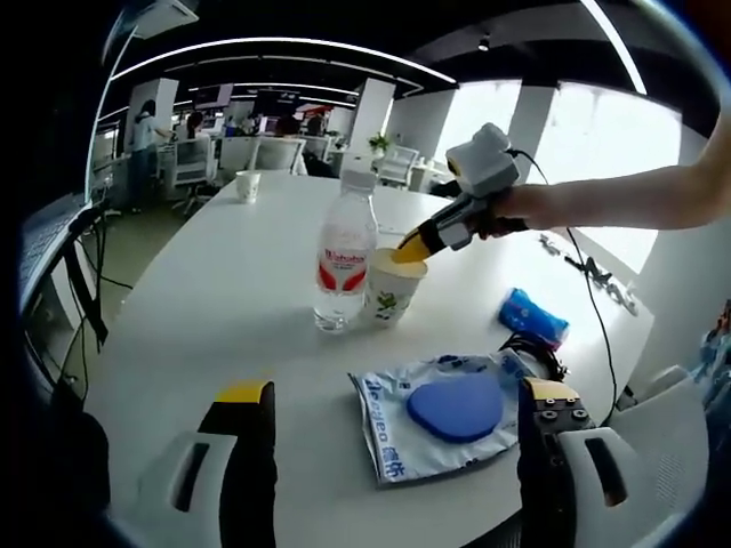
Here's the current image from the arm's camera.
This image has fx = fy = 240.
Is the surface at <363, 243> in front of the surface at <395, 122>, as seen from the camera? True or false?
true

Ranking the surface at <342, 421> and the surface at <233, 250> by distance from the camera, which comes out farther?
surface at <233, 250>

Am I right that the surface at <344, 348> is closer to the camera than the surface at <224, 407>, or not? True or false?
false

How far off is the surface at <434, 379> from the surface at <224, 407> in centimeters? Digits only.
21.4

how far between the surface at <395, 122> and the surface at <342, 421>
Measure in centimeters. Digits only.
619.1

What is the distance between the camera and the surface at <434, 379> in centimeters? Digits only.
24.4

